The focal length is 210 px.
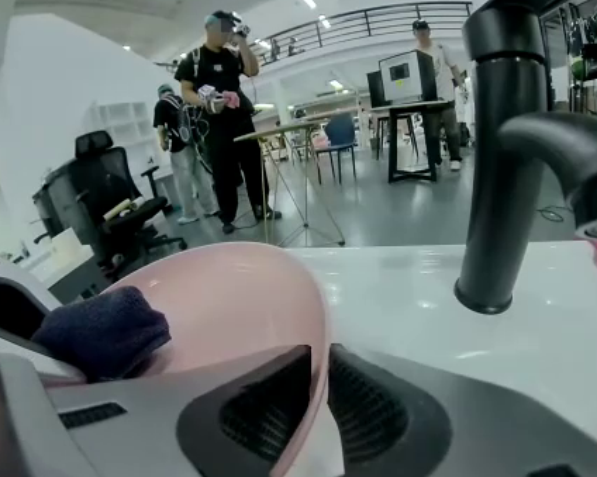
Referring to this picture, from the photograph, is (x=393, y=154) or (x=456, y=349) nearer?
(x=456, y=349)

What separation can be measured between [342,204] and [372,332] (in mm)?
1669

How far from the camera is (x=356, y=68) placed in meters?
3.839

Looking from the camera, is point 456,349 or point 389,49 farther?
point 389,49

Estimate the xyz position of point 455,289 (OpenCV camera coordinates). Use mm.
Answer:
(119, 39, 135)

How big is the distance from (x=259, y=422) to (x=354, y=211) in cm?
157.7

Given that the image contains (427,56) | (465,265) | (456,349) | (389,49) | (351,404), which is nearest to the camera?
(351,404)

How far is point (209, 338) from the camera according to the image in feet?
0.524

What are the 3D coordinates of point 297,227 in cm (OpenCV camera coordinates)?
(-0.6, -8.1, 153.9)

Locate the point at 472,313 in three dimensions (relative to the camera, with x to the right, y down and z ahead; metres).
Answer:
(0.120, 0.052, 0.116)

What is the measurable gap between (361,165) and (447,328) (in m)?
3.066

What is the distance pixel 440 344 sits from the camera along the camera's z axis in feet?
0.358

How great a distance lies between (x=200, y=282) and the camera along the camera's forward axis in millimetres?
203

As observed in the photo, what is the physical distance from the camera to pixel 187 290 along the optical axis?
198 millimetres

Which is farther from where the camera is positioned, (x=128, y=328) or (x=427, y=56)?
(x=427, y=56)

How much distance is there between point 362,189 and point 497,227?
1.996m

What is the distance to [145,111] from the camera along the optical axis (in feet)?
8.831

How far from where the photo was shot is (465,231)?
100.1cm

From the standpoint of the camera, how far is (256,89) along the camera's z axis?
4.735 meters

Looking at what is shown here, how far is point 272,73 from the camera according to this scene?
441.8 cm

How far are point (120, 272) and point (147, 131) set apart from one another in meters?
2.456

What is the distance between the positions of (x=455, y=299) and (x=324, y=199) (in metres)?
1.864

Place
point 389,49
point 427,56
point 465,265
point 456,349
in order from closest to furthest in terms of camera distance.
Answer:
point 456,349
point 465,265
point 427,56
point 389,49
